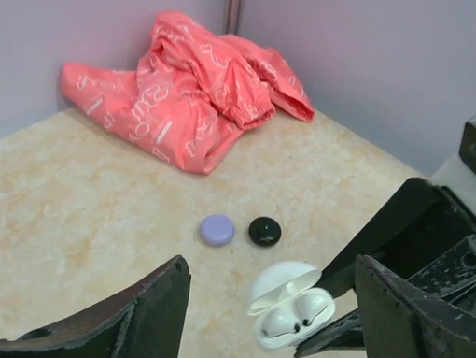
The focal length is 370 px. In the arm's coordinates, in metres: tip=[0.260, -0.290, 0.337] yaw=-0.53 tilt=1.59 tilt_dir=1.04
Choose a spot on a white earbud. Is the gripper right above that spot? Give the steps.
White earbud: pixel (310, 306)
Where the gripper would land: (254, 326)
Gap right in the image ≈ 0.028 m
Gap up in the image ≈ 0.009 m
Image right, in the arm's axes = (cos(yaw), sin(yaw)) = (cos(-0.53), sin(-0.53)) = (0.863, -0.506)
Image up, in the arm's axes = (-sin(yaw), cos(yaw)) = (0.506, 0.863)
Move = gap right × image right + gap up × image up = 0.028 × (0.863, -0.506) + 0.009 × (0.506, 0.863) = (0.029, -0.006) m
Target = tip + move = (0.260, -0.290) + (0.029, -0.006) = (0.289, -0.296) m
Distance to move = √(0.029² + (-0.006)²) = 0.030 m
Lined up (within 0.02 m)? 0.030 ≥ 0.02, so no
